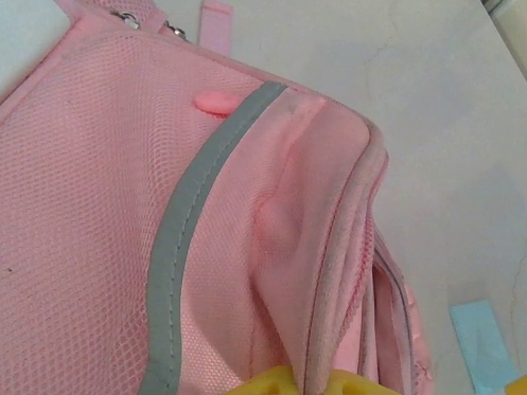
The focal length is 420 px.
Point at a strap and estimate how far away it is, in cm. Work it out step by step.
Location: (215, 31)
Edges: (199, 25), (231, 28)
Size in pixels = sqrt((231 - 199)**2 + (28 - 25)**2) = 32 px
Actual size ~ 2.7 cm
Distance from the camera = focal length * actual size / size in pixels = 420 * 2.7 / 32 = 35.4 cm
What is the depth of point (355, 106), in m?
0.406
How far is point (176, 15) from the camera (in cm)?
33.6
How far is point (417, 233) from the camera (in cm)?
38.1
